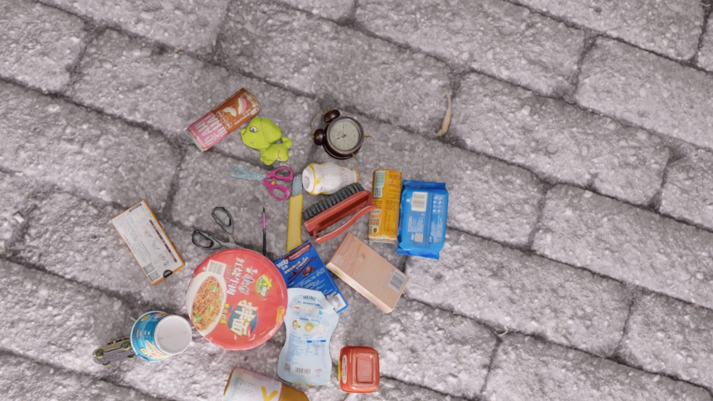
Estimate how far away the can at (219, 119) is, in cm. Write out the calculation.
Edge pixels: (193, 141), (255, 97)
Actual span: about 14.9 cm
Apparent span = sqrt((255 - 193)^2 + (141 - 97)^2) = 76 px
Focal length: about 600 px
Distance = focal length * actual span / apparent span = 600 * 14.9 / 76 = 117.6 cm
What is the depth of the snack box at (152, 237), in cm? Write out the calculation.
Edge pixels: (128, 208), (170, 274)
Actual span: about 15.3 cm
Apparent span = sqrt((170 - 128)^2 + (274 - 208)^2) = 78 px
Distance = focal length * actual span / apparent span = 600 * 15.3 / 78 = 117.7 cm
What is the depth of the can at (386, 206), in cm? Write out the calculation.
Edge pixels: (387, 169), (381, 242)
Actual span: about 14.7 cm
Apparent span = sqrt((387 - 381)^2 + (242 - 169)^2) = 73 px
Distance = focal length * actual span / apparent span = 600 * 14.7 / 73 = 120.8 cm
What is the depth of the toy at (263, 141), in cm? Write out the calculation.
Edge pixels: (249, 122), (286, 160)
Actual span: about 10.6 cm
Apparent span = sqrt((286 - 249)^2 + (160 - 122)^2) = 53 px
Distance = focal length * actual span / apparent span = 600 * 10.6 / 53 = 120.0 cm
